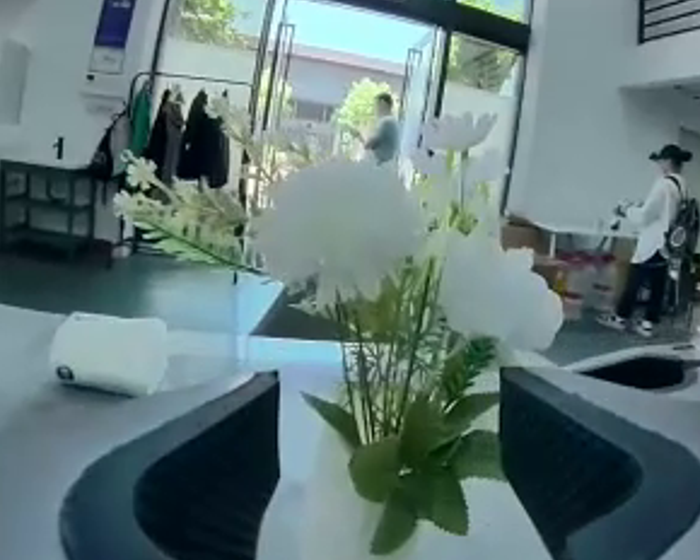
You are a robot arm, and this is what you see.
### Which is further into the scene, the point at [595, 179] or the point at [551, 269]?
The point at [595, 179], I'd say.

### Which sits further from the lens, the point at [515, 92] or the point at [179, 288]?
Looks like the point at [515, 92].

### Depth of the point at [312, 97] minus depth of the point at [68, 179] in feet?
1.7 feet behind.

